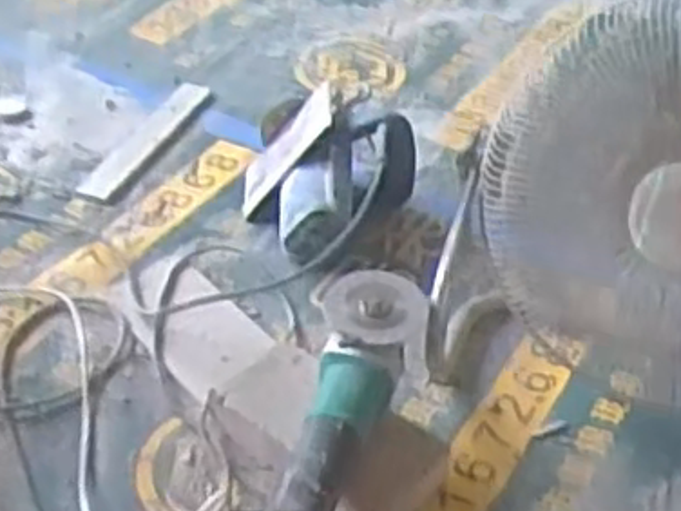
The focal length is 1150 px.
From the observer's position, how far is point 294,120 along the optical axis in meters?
1.377

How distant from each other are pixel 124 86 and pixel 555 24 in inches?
25.25

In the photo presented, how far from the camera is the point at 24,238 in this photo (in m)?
1.345

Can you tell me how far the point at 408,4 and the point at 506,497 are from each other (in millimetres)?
975

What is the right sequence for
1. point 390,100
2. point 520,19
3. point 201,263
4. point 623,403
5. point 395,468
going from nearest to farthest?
point 395,468 < point 623,403 < point 201,263 < point 390,100 < point 520,19

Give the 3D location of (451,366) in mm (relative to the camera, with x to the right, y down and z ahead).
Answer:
(116, 116, 1194)

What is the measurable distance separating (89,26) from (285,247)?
0.593 metres

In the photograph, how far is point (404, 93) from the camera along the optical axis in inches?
64.31

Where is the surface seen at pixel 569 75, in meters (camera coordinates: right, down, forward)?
(0.332, -0.261, 1.651)

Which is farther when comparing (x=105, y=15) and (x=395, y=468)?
(x=105, y=15)

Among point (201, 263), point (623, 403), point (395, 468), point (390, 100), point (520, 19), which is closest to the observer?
point (395, 468)

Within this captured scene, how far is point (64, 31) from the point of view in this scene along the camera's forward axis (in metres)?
1.687

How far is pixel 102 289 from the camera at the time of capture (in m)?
1.270

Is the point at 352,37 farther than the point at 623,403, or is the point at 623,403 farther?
the point at 352,37

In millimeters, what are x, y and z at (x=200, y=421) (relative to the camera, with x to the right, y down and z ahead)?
(-135, 160, 1123)

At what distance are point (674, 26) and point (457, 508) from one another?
3.116 feet

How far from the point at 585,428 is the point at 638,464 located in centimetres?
6.5

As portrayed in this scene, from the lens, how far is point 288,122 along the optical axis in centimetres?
138.5

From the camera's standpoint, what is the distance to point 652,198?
0.992 metres

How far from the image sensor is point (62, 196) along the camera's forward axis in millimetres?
1416

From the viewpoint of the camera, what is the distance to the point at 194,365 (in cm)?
118.9

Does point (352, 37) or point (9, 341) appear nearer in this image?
point (9, 341)

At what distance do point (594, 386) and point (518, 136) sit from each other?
563 millimetres
